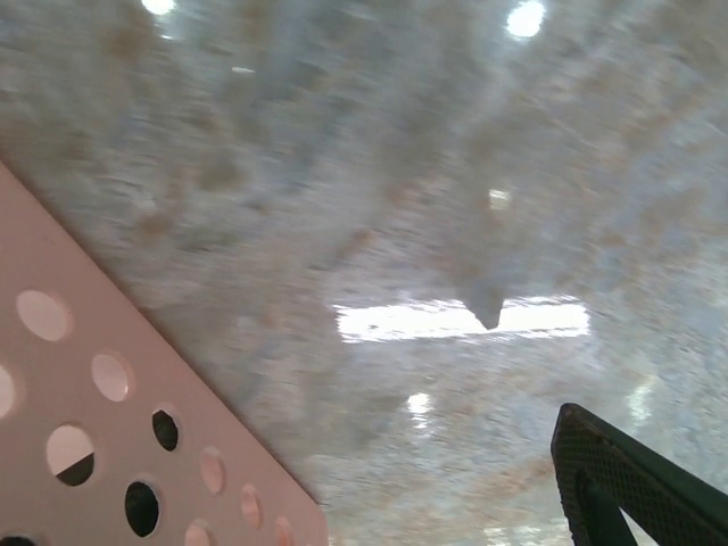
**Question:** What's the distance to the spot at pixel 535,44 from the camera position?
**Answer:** 0.074 meters.

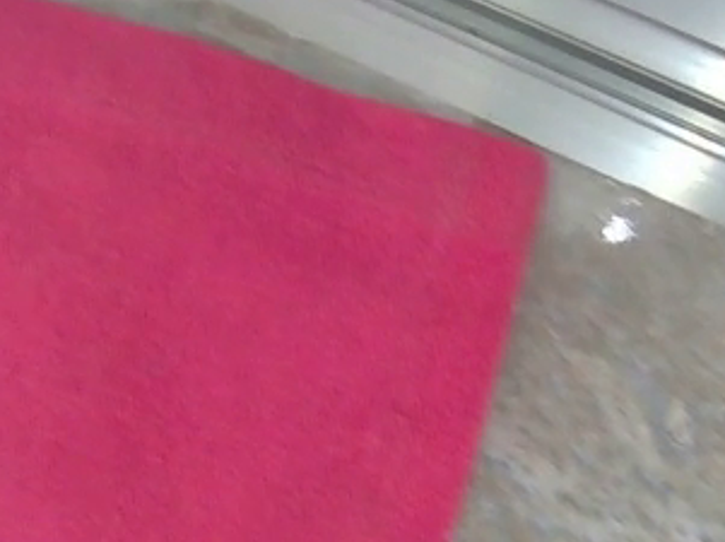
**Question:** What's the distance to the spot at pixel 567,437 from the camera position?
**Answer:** 0.174 meters.

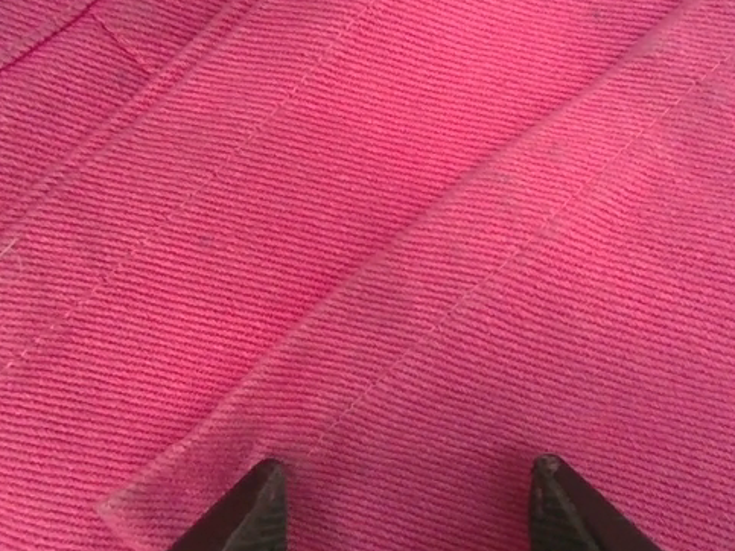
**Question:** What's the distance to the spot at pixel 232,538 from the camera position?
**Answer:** 0.069 meters.

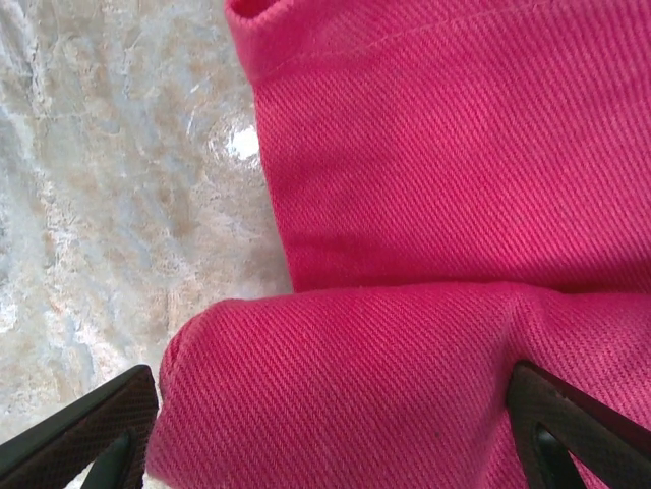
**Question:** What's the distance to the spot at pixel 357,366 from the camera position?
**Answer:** 0.085 meters.

